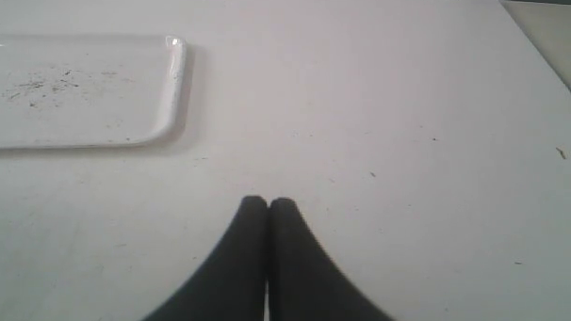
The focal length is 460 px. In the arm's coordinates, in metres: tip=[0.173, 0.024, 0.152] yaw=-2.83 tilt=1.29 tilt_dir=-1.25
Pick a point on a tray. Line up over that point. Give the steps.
Tray: at (44, 90)
Where the gripper would land: below the picture
Error right in the picture ~ -0.211 m
Error up in the picture ~ 0.293 m
Picture right, in the arm's axes = (cos(yaw), sin(yaw)) = (cos(-2.83), sin(-2.83)) = (-0.952, -0.307)
Picture up, in the arm's axes = (-sin(yaw), cos(yaw)) = (0.307, -0.952)
Move = error right * picture right + error up * picture up = -0.211 * (-0.952, -0.307) + 0.293 * (0.307, -0.952) = (0.291, -0.214) m
Target = tip + move = (0.173, 0.024) + (0.291, -0.214) = (0.464, -0.190) m
Distance to move = sqrt(0.291**2 + (-0.214)**2) = 0.361 m
Already lined up (within 0.02 m)? 0.361 >= 0.02, so no
